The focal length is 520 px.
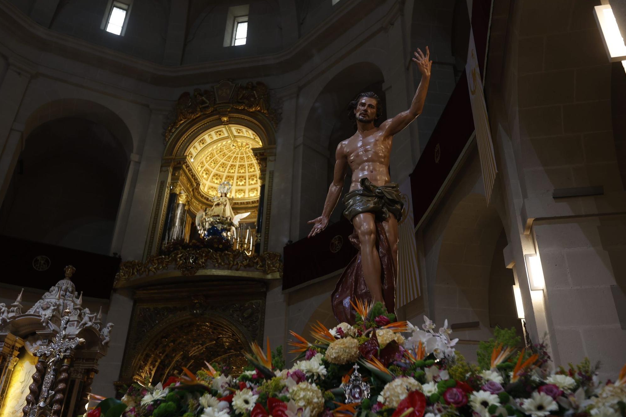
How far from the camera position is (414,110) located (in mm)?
3936

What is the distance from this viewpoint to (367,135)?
165 inches

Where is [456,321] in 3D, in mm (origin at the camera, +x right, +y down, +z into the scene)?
(2020, 1590, 7262)

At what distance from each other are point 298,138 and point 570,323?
9.06 meters

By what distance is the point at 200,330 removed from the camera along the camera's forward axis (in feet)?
37.7

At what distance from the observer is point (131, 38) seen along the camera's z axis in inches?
564

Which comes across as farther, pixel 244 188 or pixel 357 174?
pixel 244 188

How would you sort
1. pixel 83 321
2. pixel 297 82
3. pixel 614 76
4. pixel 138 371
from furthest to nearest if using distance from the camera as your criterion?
pixel 297 82, pixel 138 371, pixel 83 321, pixel 614 76

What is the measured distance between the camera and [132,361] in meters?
10.6

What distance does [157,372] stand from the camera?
11336mm

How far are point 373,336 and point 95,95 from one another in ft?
42.1

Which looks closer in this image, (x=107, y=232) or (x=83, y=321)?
(x=83, y=321)

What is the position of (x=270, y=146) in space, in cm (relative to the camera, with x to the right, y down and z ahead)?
(-104, -151, 1262)

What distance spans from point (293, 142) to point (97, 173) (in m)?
6.89

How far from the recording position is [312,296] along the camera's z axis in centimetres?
1003

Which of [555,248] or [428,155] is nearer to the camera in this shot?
[555,248]

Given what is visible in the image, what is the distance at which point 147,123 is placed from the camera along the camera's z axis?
13.5m

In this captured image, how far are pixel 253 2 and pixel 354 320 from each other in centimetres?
1389

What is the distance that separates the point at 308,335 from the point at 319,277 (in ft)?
3.81

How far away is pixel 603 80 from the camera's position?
183 inches

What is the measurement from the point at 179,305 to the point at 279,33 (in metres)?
7.89

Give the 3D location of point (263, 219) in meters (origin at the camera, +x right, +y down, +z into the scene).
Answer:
(-1.13, 0.25, 11.80)

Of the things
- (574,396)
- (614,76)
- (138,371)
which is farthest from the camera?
(138,371)
